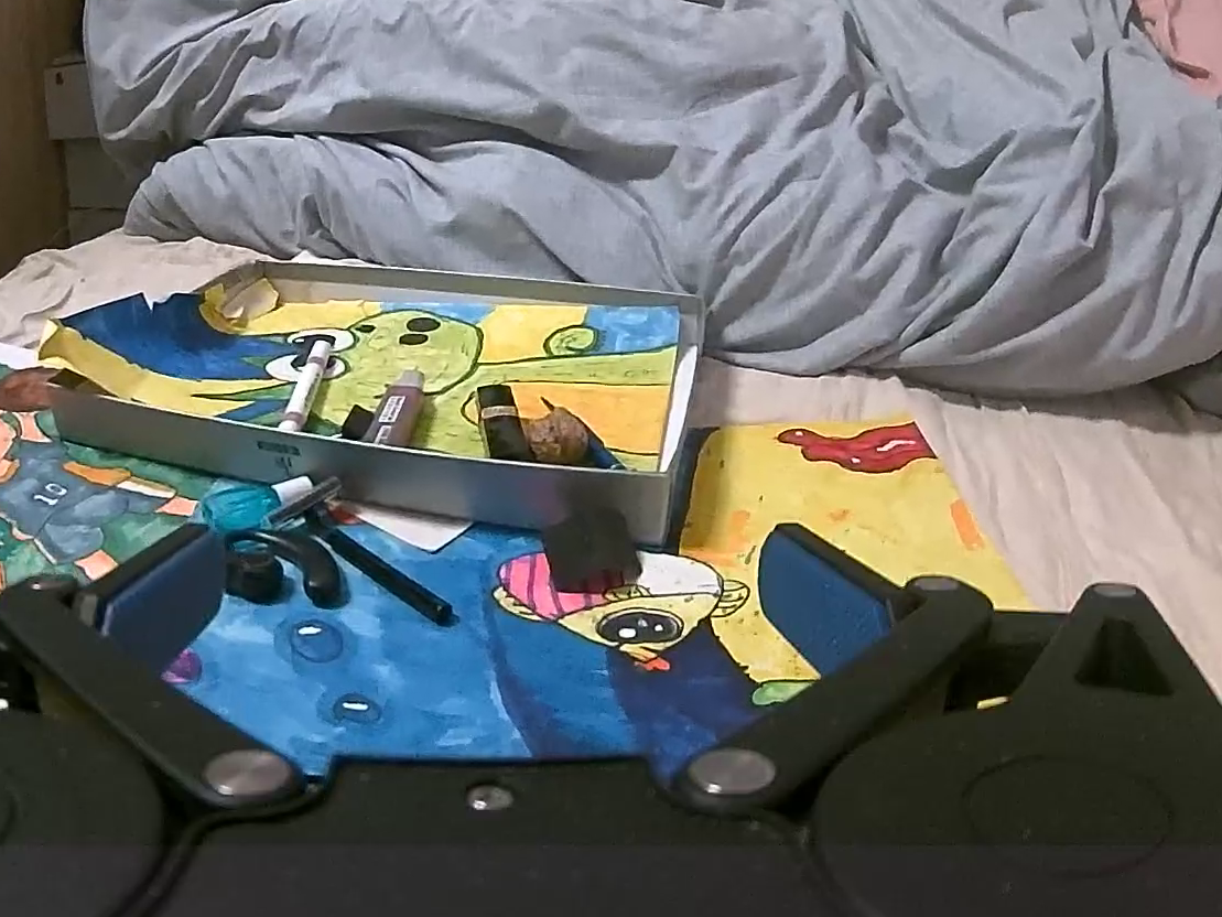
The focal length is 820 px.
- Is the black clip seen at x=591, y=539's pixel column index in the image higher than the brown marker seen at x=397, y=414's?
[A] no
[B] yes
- B
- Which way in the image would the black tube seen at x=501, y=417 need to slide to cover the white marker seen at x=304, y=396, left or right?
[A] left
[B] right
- A
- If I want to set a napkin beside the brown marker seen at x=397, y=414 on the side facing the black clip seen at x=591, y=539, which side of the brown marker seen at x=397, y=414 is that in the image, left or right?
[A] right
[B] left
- A
